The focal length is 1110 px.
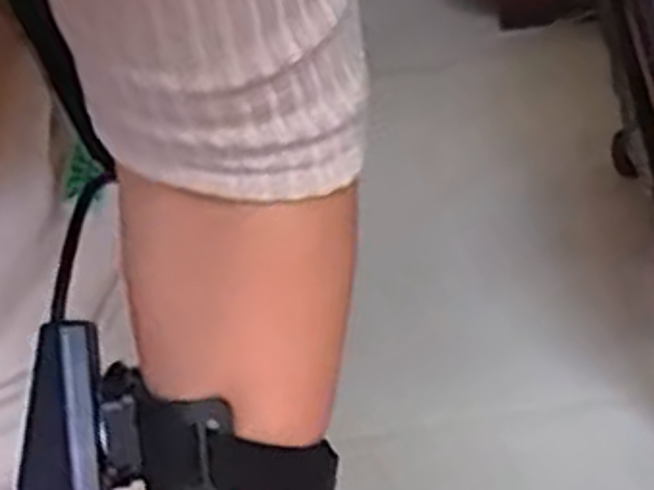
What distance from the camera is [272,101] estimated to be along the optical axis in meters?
0.331

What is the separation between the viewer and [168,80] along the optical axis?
1.032ft

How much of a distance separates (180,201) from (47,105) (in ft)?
0.533

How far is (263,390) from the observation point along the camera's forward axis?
37.4 cm

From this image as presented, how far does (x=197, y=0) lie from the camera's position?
291 millimetres

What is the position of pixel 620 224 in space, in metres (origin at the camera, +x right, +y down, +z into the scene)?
(0.542, -0.040, 2.012)

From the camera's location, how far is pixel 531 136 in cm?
210.8

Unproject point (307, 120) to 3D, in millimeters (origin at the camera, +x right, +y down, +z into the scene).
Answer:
(-5, -37, 342)

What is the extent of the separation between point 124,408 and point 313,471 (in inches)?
2.72

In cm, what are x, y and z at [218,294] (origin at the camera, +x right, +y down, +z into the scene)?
(-3.4, 1.6, 37.1)

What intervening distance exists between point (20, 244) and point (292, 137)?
0.704ft

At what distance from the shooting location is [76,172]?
55.1 cm

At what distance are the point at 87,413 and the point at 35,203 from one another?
0.145m

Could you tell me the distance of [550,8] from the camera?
2.389m

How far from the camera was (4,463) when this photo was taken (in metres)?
0.541

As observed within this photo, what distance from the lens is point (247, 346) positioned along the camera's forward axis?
1.217 feet
